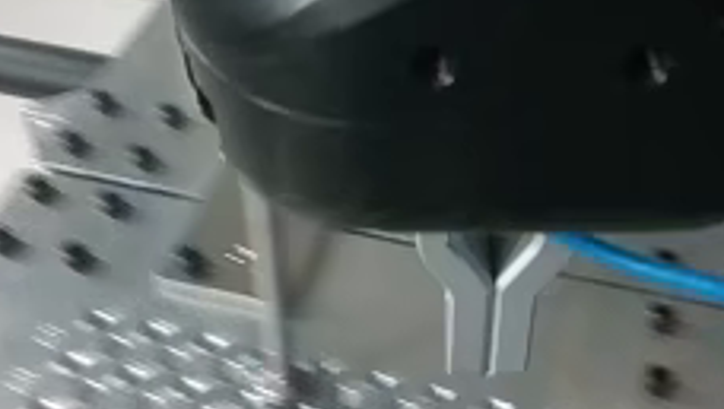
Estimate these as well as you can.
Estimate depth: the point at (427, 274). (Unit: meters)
0.357 meters

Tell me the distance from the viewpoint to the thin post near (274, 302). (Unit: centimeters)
28.8 centimeters

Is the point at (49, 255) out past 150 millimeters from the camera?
yes

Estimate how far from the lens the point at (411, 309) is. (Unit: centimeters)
34.4 centimeters

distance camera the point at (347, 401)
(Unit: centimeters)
31.4 centimeters

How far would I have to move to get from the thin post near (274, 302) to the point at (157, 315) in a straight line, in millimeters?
70 millimeters

